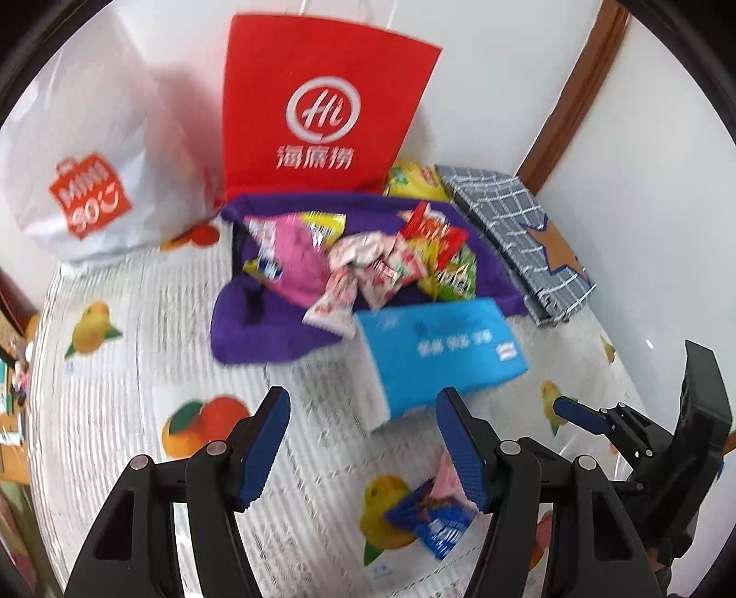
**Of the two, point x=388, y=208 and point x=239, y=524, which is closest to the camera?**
point x=239, y=524

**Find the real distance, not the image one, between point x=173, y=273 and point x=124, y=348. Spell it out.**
ten centimetres

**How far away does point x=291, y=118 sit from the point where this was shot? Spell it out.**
twenty-five centimetres

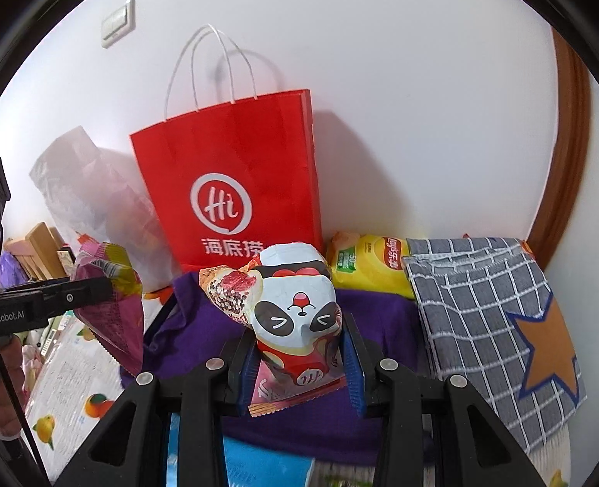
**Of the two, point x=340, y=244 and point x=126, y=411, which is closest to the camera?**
point x=126, y=411

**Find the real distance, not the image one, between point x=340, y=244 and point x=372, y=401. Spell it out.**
thirty-one centimetres

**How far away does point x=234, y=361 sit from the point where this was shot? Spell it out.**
eight centimetres

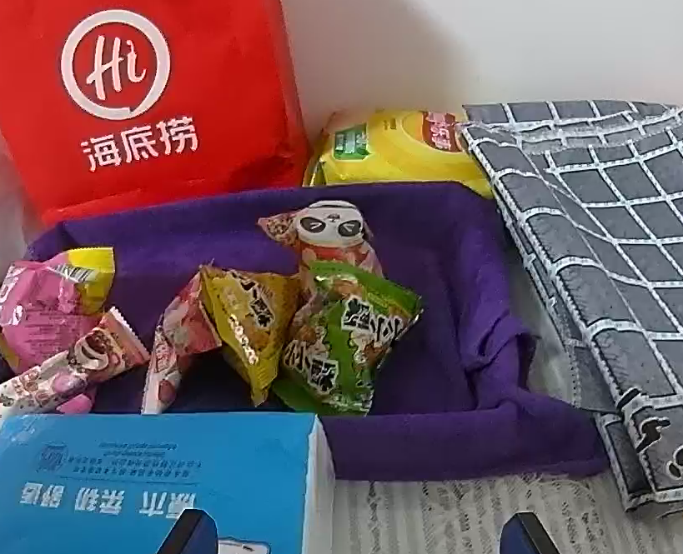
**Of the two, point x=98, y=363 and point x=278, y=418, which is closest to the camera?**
point x=278, y=418

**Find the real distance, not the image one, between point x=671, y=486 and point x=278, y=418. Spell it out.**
sixteen centimetres

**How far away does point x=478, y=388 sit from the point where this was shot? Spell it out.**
twenty-three centimetres

